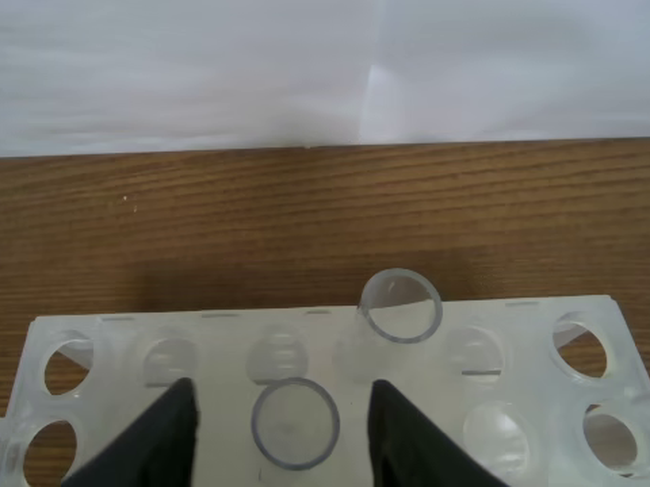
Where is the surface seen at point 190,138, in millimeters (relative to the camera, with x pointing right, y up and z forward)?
(-88, 68, 278)

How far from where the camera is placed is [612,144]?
30.0 centimetres

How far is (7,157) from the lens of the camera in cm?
27.8

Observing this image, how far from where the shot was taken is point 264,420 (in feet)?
0.396

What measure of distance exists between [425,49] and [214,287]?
0.556 feet

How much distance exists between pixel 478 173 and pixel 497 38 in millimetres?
80

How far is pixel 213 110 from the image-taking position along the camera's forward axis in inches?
10.21

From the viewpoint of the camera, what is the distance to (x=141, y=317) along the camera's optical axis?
0.427 feet

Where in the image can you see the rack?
[127, 355]

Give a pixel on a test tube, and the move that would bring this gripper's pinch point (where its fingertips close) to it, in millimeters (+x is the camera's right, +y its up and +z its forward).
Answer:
(295,422), offset (2, -14, 25)

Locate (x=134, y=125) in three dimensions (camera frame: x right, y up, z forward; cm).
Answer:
(-12.0, 7.5, 26.5)

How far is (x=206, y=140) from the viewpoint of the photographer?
0.280 meters

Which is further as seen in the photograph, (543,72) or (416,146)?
(416,146)

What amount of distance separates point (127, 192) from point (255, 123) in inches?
3.61

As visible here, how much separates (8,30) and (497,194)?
0.283 meters

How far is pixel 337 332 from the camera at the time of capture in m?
0.133

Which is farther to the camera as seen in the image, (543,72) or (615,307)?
(543,72)

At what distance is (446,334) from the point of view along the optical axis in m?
0.134

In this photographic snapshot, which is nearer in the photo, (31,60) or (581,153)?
(31,60)
